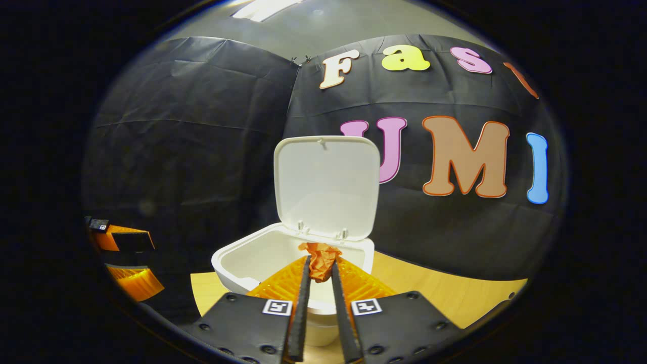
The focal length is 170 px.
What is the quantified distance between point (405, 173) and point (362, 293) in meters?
0.581

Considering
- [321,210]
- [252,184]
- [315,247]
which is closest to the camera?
[315,247]

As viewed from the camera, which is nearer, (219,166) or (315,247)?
(315,247)

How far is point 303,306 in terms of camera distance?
0.240ft

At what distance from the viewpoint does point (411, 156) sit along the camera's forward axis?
1.717 ft

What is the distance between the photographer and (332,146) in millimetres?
245

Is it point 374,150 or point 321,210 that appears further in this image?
point 321,210

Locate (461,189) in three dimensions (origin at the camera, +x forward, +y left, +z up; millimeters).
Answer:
(406, -478, 32)

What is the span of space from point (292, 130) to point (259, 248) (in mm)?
892

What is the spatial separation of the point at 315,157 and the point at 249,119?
2.592 ft

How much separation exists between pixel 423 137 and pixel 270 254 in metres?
0.618

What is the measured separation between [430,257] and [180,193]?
1.172 metres

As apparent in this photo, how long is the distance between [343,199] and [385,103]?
55.6 centimetres

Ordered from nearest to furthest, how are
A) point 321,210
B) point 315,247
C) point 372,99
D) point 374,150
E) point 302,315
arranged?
1. point 302,315
2. point 315,247
3. point 374,150
4. point 321,210
5. point 372,99

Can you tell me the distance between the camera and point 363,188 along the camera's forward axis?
0.252 metres

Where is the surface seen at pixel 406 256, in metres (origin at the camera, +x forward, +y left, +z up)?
(0.586, -0.363, -0.277)

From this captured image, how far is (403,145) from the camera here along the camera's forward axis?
1.761 feet

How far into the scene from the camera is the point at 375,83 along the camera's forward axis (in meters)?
0.531

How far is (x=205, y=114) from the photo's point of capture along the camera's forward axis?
1.989ft

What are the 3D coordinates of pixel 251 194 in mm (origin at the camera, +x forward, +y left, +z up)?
(944, 401, 21)

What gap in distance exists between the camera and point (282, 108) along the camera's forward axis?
900 millimetres

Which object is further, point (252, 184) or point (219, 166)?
point (252, 184)

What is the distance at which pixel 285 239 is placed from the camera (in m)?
0.320
